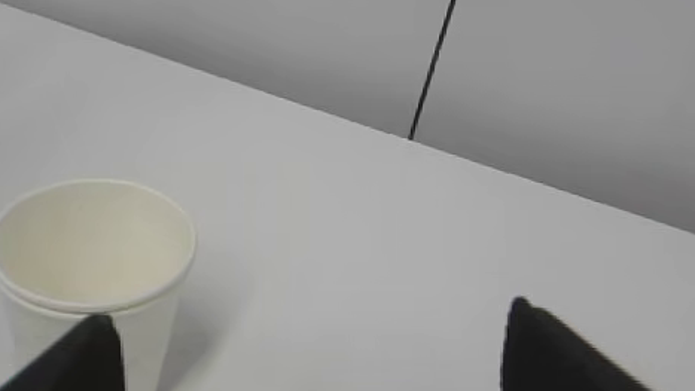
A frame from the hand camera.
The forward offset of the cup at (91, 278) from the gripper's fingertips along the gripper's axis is 16.4 centimeters.
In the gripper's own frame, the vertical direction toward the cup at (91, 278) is down.
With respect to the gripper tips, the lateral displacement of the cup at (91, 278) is 8.9 centimeters left.
